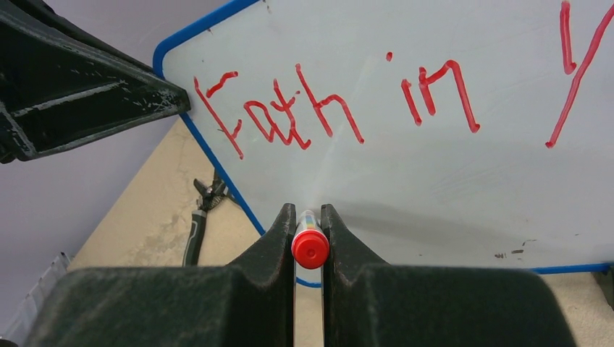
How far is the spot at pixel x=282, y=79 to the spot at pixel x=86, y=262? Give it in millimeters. 507 mm
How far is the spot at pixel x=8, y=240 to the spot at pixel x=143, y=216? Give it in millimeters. 201 mm
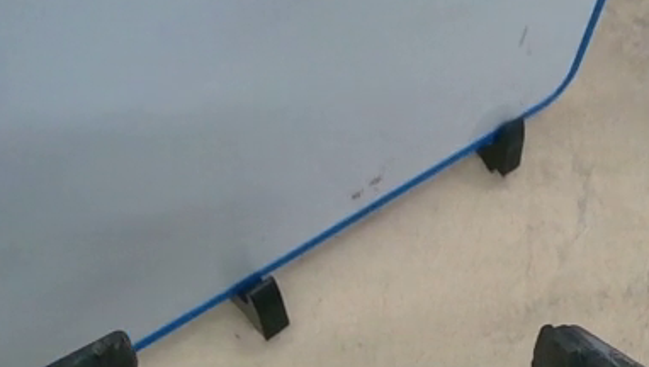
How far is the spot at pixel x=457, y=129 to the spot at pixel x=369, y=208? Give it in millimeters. 54 mm
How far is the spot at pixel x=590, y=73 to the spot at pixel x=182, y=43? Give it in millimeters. 294 mm
